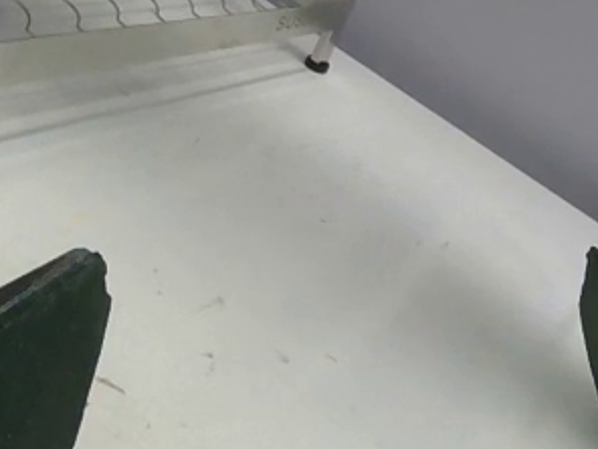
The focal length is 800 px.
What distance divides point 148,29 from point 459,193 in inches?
11.72

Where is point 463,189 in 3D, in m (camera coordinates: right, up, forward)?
(0.142, 0.031, 0.674)

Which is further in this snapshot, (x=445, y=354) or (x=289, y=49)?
(x=289, y=49)

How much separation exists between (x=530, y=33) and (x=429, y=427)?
1.481 feet

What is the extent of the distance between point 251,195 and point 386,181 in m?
0.14

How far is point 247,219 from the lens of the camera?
521 millimetres

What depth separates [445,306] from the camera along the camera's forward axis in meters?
0.53

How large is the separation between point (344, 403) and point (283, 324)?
0.06 metres

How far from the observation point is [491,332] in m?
0.53

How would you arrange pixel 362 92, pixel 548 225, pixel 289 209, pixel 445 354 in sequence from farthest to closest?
pixel 362 92
pixel 548 225
pixel 289 209
pixel 445 354

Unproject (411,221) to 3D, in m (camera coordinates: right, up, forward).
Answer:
(0.085, 0.003, 0.598)

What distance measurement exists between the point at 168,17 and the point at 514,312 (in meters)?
0.40

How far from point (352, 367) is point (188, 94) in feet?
0.89

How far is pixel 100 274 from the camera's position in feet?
0.49

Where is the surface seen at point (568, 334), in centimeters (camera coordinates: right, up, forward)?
(19.4, -7.9, 56.4)

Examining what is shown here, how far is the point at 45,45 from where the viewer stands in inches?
17.75

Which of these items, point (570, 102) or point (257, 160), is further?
point (570, 102)

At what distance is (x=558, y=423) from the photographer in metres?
0.48

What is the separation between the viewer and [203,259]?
474 millimetres

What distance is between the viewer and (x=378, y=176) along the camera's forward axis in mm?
631

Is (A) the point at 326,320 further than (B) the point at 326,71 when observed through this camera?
No

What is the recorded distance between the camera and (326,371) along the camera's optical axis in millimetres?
442

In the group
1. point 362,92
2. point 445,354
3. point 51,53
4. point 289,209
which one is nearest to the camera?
point 51,53
